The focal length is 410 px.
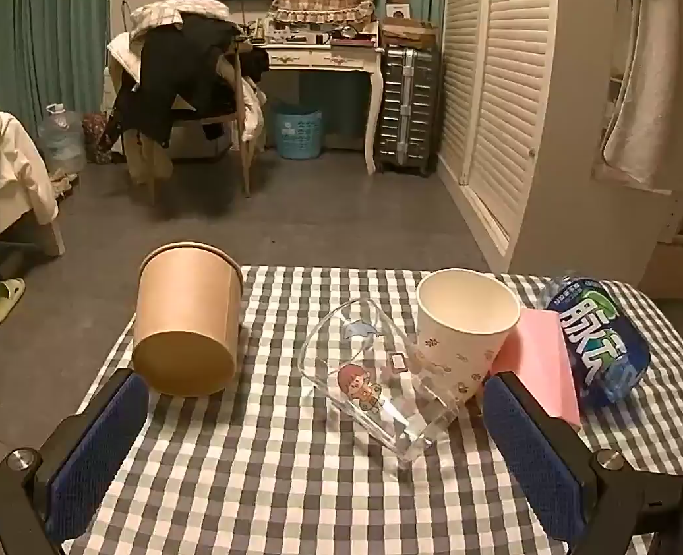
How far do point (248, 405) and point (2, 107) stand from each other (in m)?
3.366

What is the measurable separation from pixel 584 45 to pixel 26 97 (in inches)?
140.78

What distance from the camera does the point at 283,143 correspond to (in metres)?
2.261

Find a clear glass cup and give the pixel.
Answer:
[376, 386]

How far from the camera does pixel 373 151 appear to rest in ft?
7.103

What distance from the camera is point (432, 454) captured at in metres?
0.243

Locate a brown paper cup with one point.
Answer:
(188, 318)

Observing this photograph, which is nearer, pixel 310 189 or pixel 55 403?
pixel 55 403

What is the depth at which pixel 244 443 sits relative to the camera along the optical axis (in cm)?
24.2

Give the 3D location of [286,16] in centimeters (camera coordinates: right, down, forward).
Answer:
(-28.4, -143.6, 188.7)

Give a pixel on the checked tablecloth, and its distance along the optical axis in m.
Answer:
(296, 532), 0.193 m

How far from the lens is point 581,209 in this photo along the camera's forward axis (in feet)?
3.496

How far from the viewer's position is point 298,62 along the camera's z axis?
1.836 metres

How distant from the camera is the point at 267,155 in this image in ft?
7.596

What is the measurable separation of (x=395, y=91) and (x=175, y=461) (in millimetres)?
2051

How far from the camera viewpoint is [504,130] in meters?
1.357

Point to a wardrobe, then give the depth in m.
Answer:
(515, 37), 1.179 m

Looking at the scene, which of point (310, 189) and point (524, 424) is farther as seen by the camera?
point (310, 189)

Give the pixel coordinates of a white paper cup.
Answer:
(461, 328)

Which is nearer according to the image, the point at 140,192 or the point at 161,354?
the point at 161,354

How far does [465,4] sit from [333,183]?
116.4cm

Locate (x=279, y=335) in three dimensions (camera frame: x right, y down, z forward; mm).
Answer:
(-51, 48, 334)
